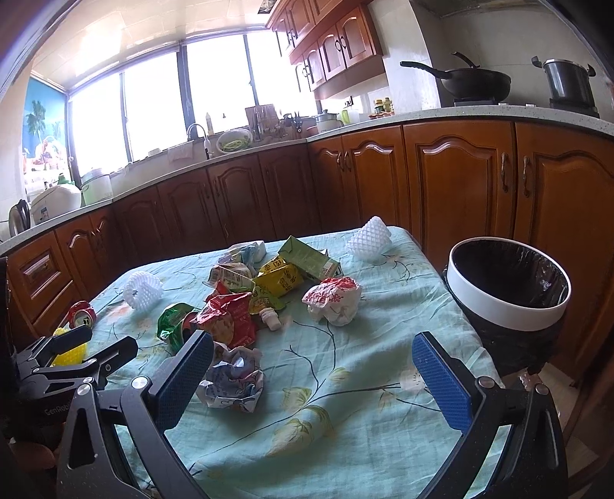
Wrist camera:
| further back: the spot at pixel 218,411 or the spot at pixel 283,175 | the spot at pixel 283,175 |
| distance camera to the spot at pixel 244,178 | 1.46 m |
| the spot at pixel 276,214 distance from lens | 1.63 m |
